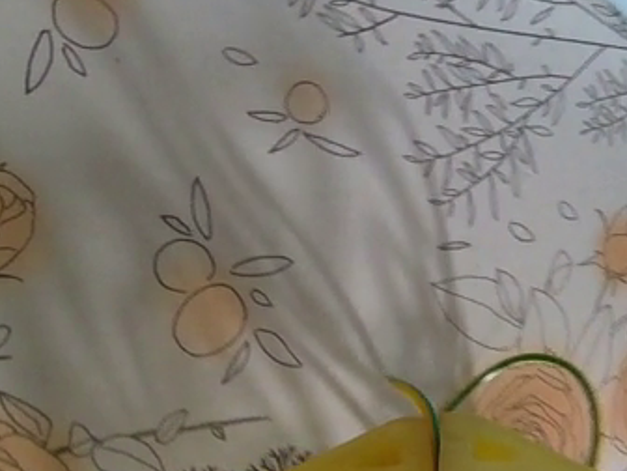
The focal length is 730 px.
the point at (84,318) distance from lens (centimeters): 11.8
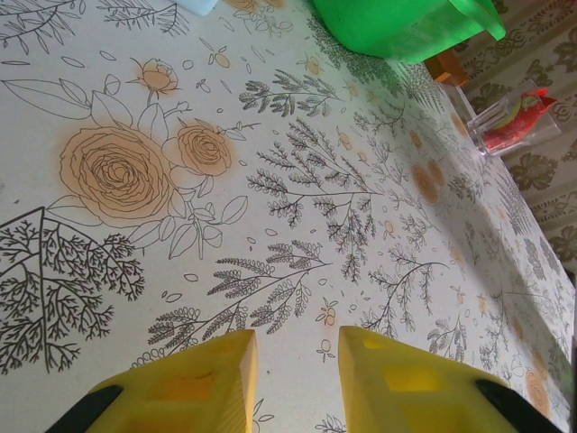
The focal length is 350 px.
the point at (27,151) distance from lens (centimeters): 11.0
